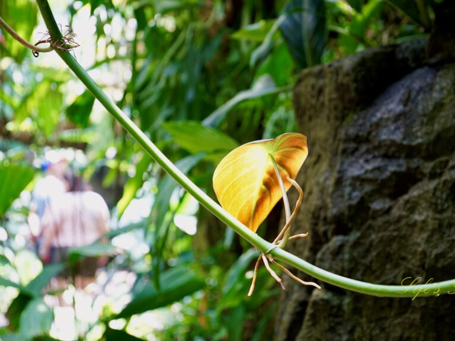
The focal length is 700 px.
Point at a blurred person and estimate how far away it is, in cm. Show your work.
Position in the image: (74, 230)
Edges: (63, 286), (79, 178)
Apparent size = √((79 − 63)² + (286 − 178)²) = 109 px
True size ≈ 75.0 cm
Distance = focal length × true size / apparent size = 700 × 75.0 / 109 = 481.7 cm
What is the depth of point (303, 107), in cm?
252.2
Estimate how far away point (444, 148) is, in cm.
208.0
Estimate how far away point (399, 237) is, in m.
2.07
